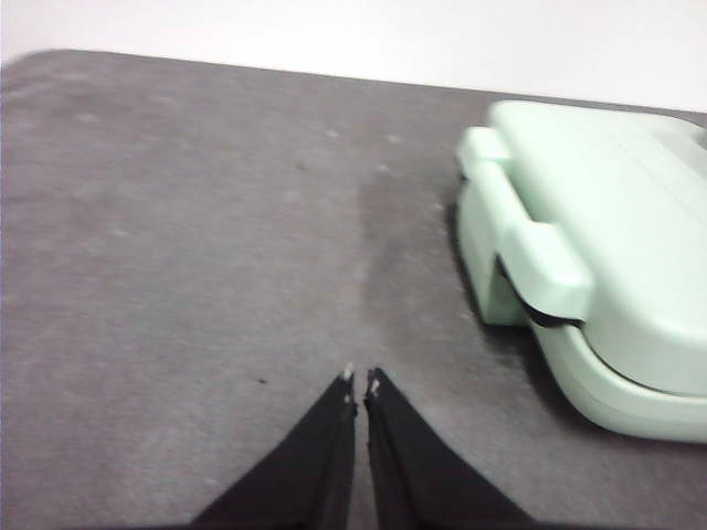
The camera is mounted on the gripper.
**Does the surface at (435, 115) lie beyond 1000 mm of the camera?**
no

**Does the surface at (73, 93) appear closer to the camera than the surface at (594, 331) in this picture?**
no

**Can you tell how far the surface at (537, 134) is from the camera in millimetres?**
333 mm

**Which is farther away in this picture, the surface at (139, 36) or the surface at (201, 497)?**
the surface at (139, 36)

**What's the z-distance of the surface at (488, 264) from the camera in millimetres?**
283 mm

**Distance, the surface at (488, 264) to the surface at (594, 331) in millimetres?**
78 mm

